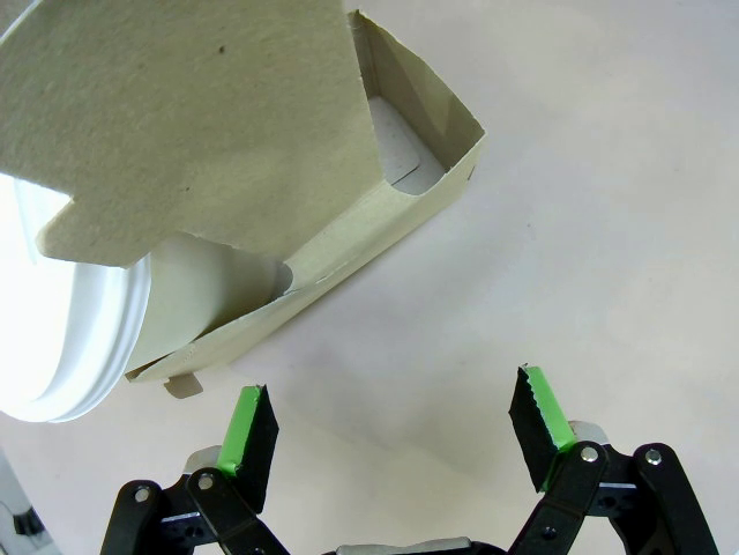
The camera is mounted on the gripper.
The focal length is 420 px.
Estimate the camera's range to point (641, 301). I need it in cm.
21.9cm.
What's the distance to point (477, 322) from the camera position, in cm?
23.3cm.
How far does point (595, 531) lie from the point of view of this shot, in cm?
21.3cm.
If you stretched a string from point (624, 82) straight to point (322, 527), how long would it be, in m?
0.359m.
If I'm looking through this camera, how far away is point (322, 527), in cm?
23.7cm.
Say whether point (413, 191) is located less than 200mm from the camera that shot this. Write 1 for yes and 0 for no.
0
